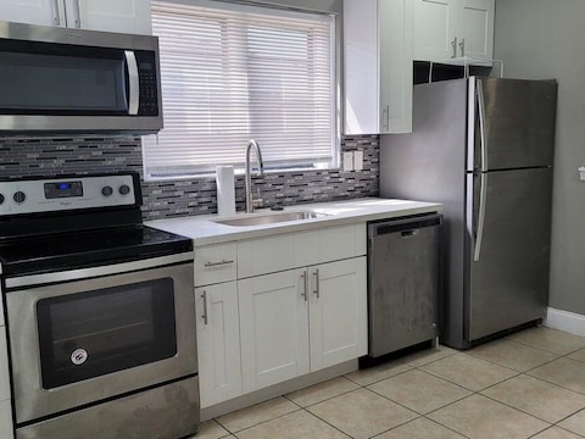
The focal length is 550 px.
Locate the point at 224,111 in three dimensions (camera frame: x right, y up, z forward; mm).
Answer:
(-390, 620, 3153)

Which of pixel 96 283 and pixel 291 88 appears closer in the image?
pixel 96 283

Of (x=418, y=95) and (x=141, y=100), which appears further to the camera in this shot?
(x=418, y=95)

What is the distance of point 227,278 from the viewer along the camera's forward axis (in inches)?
97.8

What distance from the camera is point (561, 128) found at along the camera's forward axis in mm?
3595

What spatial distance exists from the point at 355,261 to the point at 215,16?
1.56 meters

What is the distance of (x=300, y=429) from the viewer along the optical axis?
2.48 metres

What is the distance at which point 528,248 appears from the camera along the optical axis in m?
3.59

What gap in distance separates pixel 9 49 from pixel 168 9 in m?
1.02

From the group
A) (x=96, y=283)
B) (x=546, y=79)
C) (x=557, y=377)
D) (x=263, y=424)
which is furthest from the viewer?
(x=546, y=79)

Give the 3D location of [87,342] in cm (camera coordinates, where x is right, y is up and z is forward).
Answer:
(-78, -46, 207)

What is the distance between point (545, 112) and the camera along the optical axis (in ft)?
11.6

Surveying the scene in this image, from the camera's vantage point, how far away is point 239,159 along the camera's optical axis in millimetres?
3247

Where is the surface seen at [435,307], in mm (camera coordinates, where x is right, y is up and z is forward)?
(866, -535, 3355)

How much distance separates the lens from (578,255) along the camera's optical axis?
11.8 feet

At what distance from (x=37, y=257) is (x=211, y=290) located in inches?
29.8

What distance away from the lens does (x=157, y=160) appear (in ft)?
9.60

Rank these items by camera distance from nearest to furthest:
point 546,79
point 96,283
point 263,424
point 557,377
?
point 96,283 < point 263,424 < point 557,377 < point 546,79

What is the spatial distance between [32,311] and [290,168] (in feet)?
6.25

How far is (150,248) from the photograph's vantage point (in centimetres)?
219

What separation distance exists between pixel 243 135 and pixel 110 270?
141 centimetres

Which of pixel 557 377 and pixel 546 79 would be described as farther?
pixel 546 79

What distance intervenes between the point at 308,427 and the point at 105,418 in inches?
35.6
